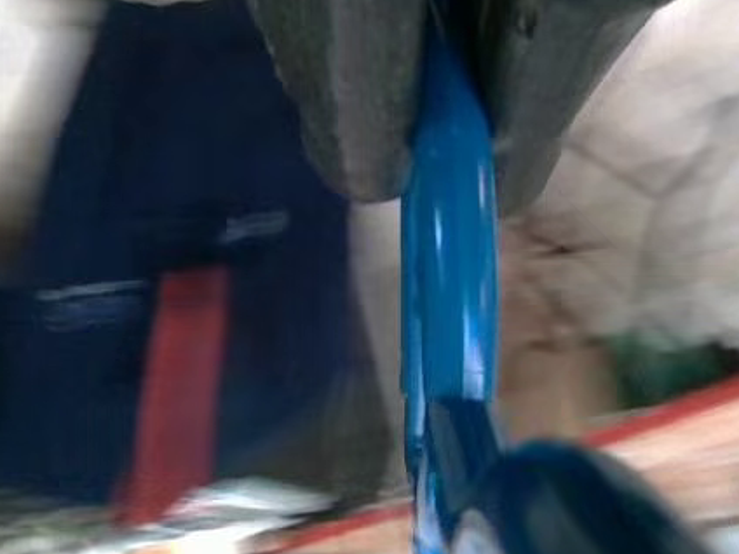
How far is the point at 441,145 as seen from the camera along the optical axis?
7.4cm

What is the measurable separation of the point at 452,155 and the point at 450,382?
25 mm

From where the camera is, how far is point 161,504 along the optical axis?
51.7 cm

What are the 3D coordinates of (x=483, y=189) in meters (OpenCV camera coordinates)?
(0.012, -0.010, 0.074)

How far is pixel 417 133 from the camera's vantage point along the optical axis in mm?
75

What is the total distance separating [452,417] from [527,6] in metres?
0.04

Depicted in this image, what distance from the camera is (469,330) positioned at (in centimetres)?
7.7

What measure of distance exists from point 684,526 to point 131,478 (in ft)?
1.75

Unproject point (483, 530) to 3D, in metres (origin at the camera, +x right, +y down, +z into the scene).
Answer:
(0.010, 0.023, 0.064)

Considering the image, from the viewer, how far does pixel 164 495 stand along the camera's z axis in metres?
0.52

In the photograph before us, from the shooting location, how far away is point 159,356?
55.9 cm

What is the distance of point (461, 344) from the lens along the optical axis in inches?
3.06

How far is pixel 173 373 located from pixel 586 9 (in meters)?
0.53

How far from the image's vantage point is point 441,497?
7.5 centimetres

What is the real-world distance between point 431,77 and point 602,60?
0.70 inches

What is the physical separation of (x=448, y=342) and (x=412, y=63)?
0.03 m

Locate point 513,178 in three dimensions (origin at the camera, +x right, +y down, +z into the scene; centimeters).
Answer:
(1.8, -1.2, 8.4)

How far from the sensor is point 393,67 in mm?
65
